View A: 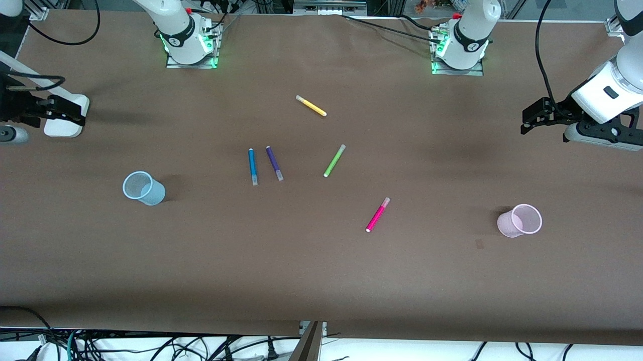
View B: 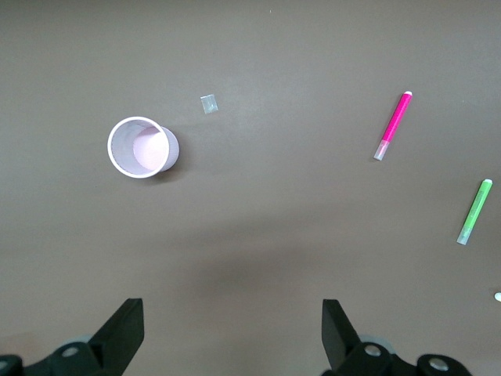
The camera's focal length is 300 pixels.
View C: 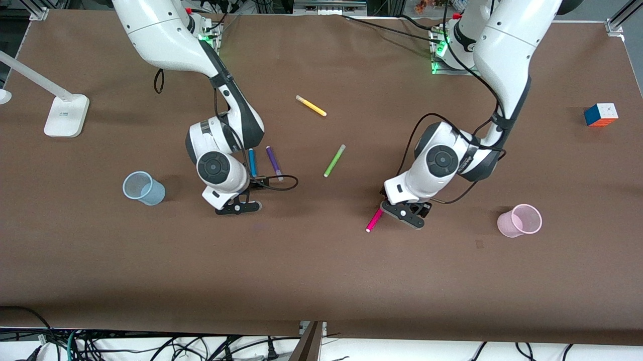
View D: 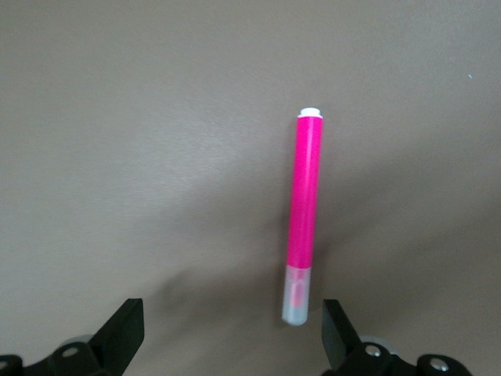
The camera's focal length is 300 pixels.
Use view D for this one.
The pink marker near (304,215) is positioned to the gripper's right.
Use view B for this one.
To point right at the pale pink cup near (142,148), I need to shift one hundred eighty-three millimetres to the left and one hundred five millimetres up.
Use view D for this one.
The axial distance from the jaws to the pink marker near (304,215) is seventeen millimetres.
